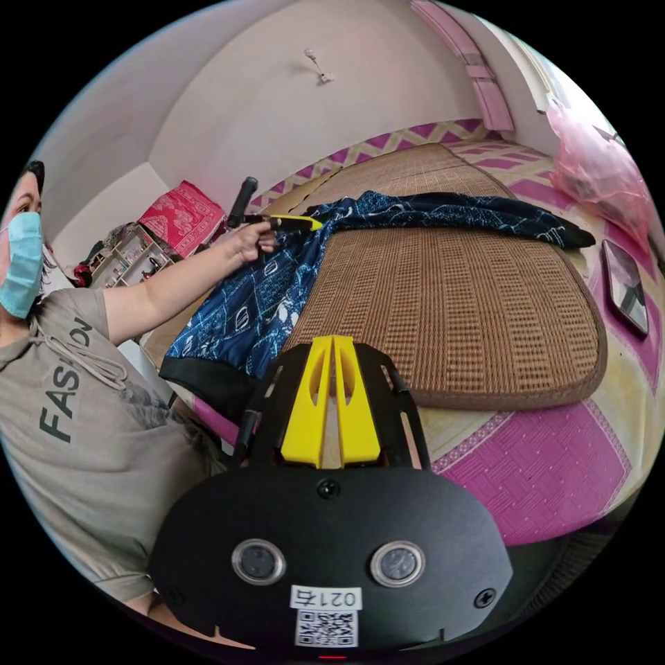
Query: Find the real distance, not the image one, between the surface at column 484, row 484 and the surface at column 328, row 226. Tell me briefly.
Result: That's roughly 0.644 meters.
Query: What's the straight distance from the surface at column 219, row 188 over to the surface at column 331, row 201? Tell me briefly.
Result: Roughly 2.504 meters in a straight line.
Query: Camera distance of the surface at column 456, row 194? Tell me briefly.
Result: It's roughly 0.340 meters from the lens.
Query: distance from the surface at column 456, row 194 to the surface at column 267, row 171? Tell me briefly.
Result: About 2.423 meters.
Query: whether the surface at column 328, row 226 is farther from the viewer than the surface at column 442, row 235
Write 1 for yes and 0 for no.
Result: 1
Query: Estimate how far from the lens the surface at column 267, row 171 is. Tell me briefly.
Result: Its depth is about 1.748 meters.
